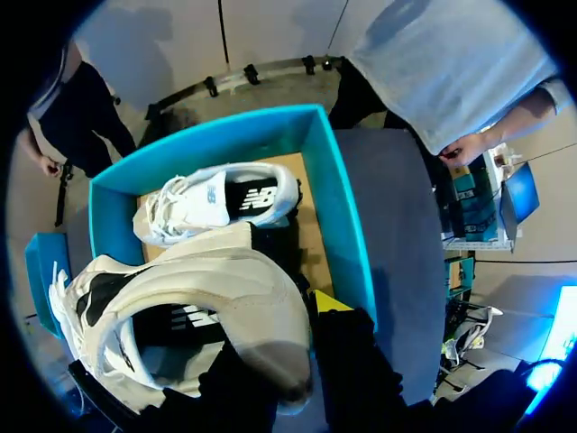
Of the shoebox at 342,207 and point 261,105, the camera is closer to the shoebox at 342,207.
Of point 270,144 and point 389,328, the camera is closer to point 270,144.
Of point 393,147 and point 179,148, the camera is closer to point 179,148.
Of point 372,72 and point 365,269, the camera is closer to point 365,269.
